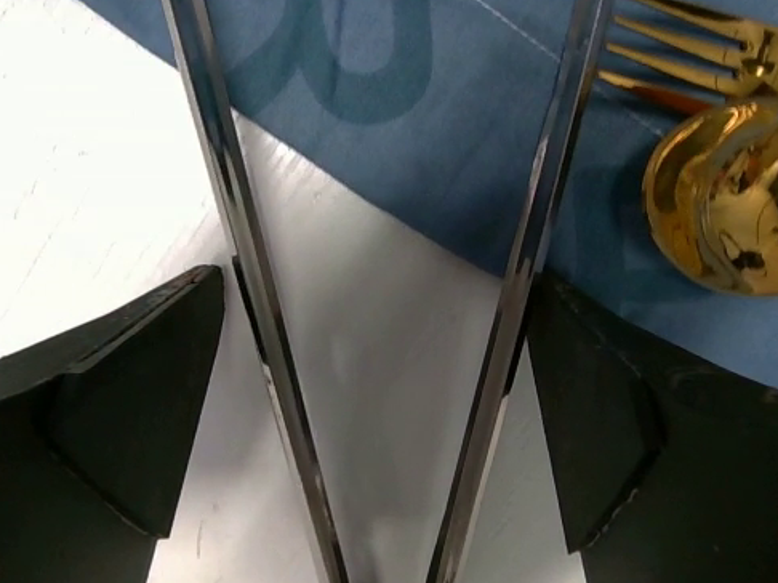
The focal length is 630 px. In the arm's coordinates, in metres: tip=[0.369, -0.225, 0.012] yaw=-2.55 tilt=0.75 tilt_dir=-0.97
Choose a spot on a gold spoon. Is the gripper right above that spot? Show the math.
Gold spoon: pixel (759, 202)
Where the gripper would land: (370, 281)
Offset right in the image ~ 0.076 m
Offset up in the image ~ 0.022 m
Image right, in the arm's axes = (cos(yaw), sin(yaw)) = (cos(-2.55), sin(-2.55)) = (-0.830, -0.558)
Image up, in the arm's axes = (-sin(yaw), cos(yaw)) = (0.558, -0.830)
Move = offset right * image right + offset up * image up = 0.076 * (-0.830, -0.558) + 0.022 * (0.558, -0.830) = (-0.051, -0.061) m
Goal = tip + move = (0.369, -0.225) + (-0.051, -0.061) = (0.318, -0.286) m
Length of the move = sqrt((-0.051)**2 + (-0.061)**2) = 0.080 m
Lined up (within 0.02 m)? 0.080 >= 0.02, so no
